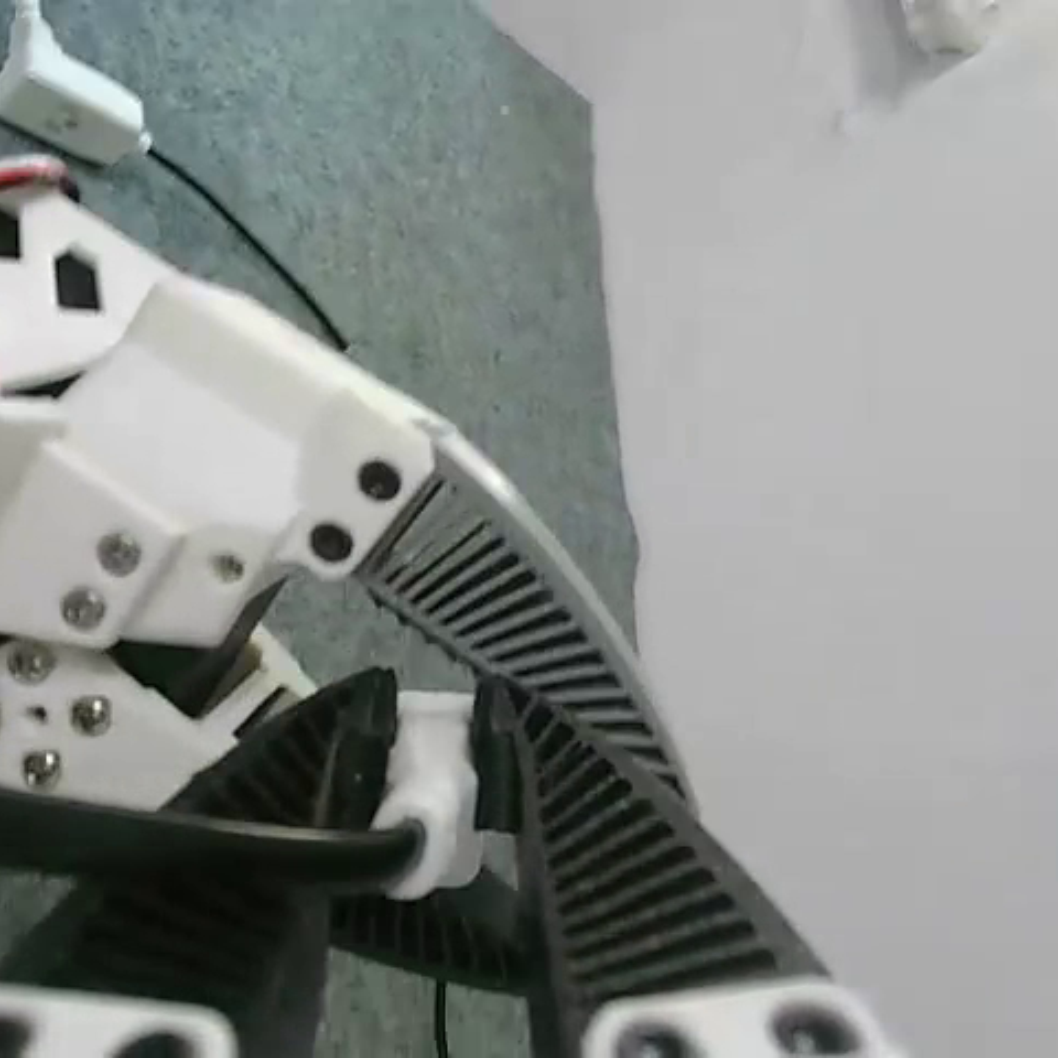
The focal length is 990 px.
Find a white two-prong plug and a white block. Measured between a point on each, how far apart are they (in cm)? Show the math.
White two-prong plug: at (430, 787), depth ≈ 11.9 cm
White block: at (65, 93), depth ≈ 37.9 cm
Difference across the image ≈ 25.4 cm
Depth difference = 37.9 - 11.9 = 26.0 cm
Distance = √(difference across the image² + depth difference²) = √(25.4² + 26.0²) = 36.3 cm
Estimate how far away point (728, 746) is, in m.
0.567
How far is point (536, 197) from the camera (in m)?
0.671
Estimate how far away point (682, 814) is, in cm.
10.6
